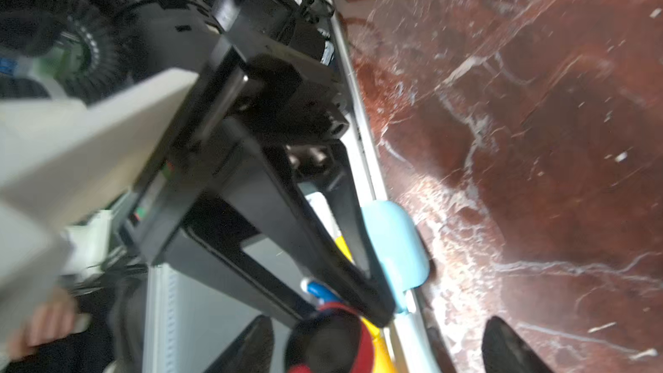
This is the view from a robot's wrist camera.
1. Could you estimate how far the red-and-black figurine is from the fingertips of the gripper? Give it in mm. Roughly is fine.
approximately 16 millimetres
